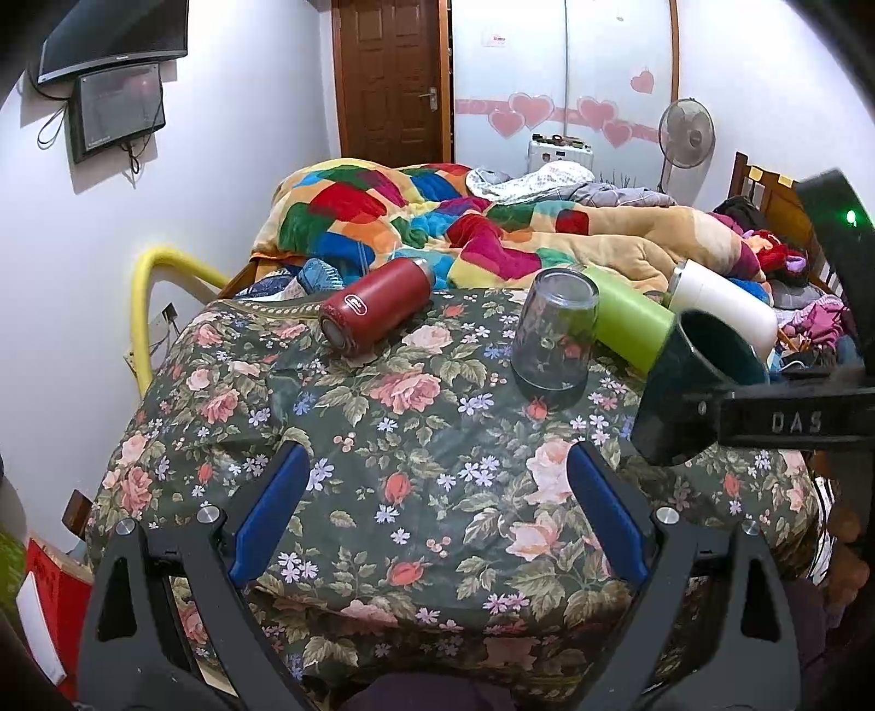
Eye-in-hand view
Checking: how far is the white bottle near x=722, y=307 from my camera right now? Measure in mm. 247 millimeters, roughly.
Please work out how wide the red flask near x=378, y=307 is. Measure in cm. Looks like 5.7 centimeters.
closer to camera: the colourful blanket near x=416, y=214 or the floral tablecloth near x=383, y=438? Should be the floral tablecloth.
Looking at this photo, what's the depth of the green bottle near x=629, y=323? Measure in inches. Around 10.4 inches.
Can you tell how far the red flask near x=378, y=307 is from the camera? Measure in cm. Depth: 30.2 centimeters.
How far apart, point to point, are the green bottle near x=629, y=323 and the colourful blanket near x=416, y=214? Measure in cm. roughly 72.2 centimeters
